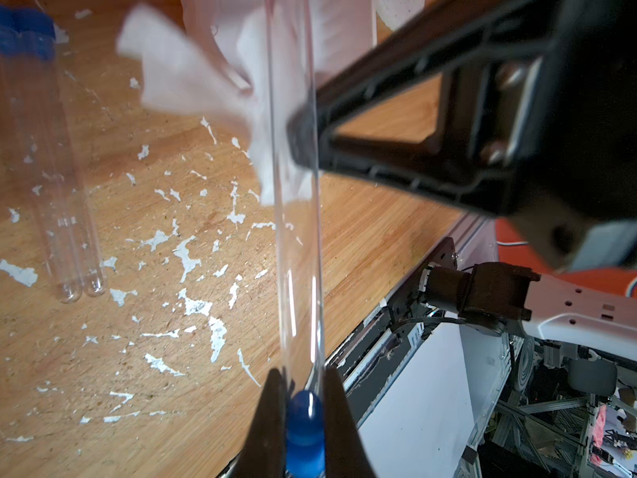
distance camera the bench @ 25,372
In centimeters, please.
I'd say 16.4 cm.

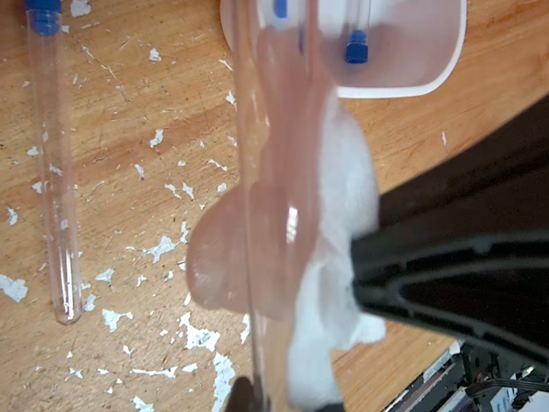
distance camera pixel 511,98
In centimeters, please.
I'd say 39.7 cm.

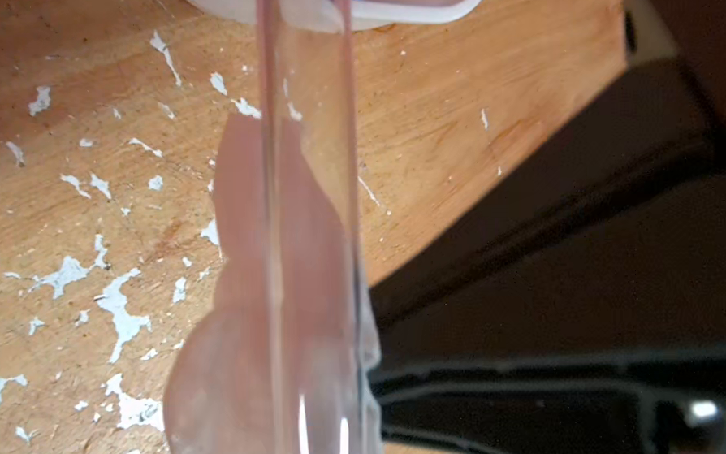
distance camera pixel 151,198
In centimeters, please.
I'd say 22.7 cm.

